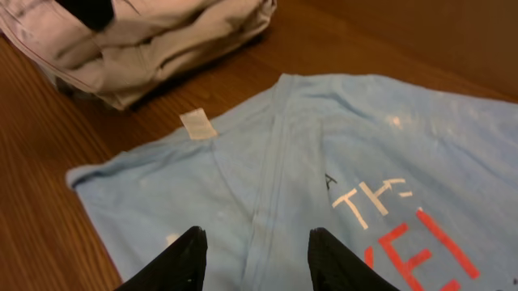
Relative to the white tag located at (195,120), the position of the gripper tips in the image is lower.
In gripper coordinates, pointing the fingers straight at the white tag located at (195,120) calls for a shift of 0.067 m left and 0.023 m down.
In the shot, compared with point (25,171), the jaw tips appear lower.
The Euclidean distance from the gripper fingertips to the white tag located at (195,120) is 0.208 m.
